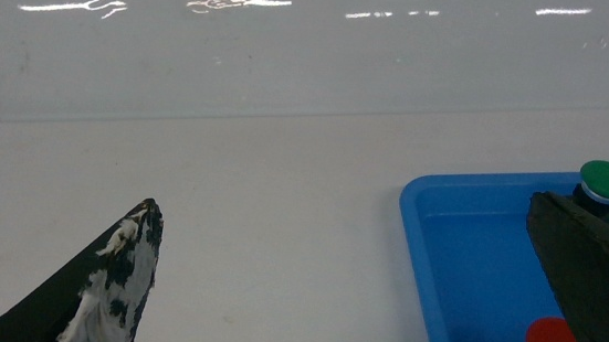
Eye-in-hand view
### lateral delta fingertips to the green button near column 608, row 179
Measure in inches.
right 8.9 inches

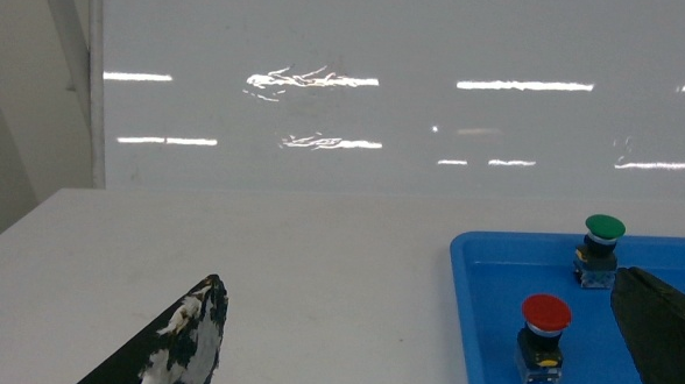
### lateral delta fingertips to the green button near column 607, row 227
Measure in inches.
right 8.9 inches

